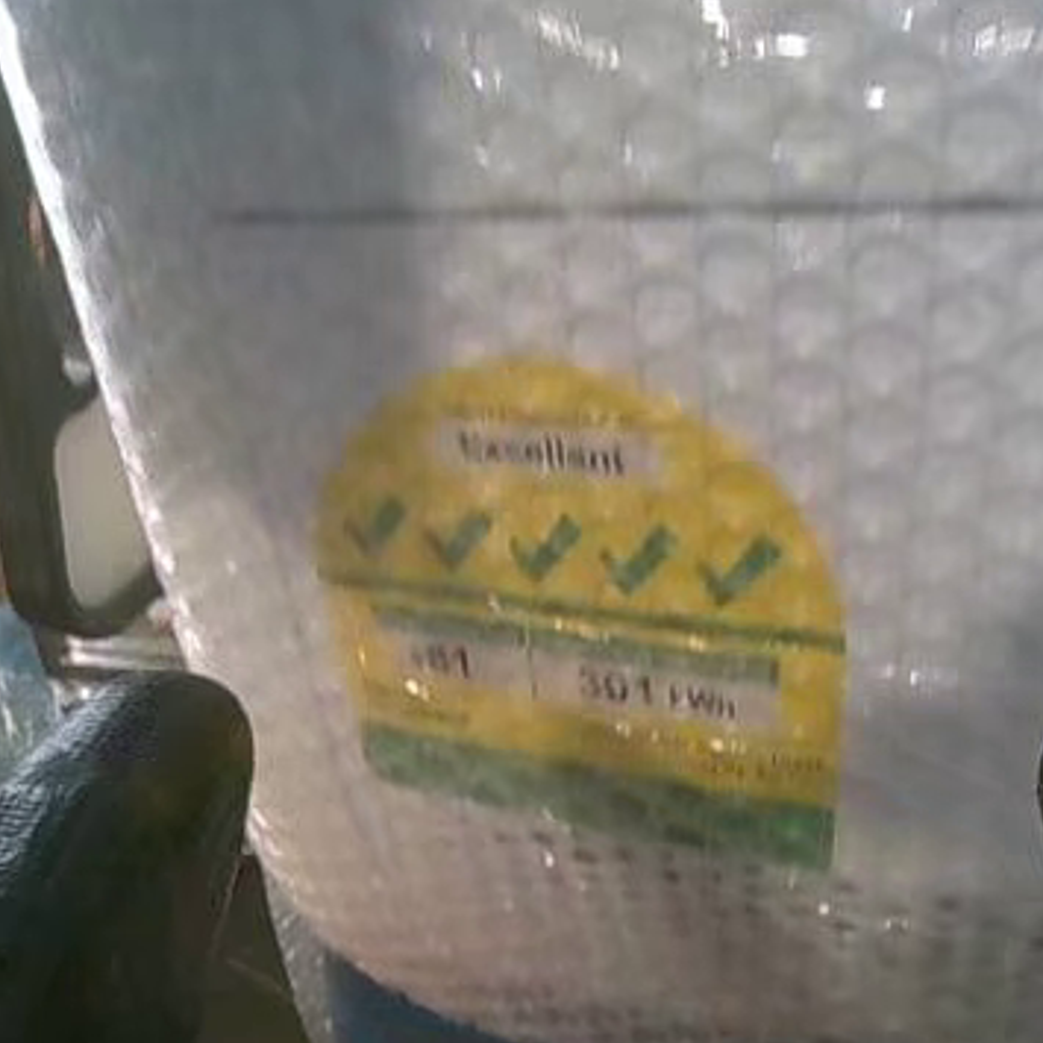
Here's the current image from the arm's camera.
how wide the yellow energy sticker is, in mm? Digits only. 76
Need depth of the yellow energy sticker from the camera. Measure in mm. Digits only. 165
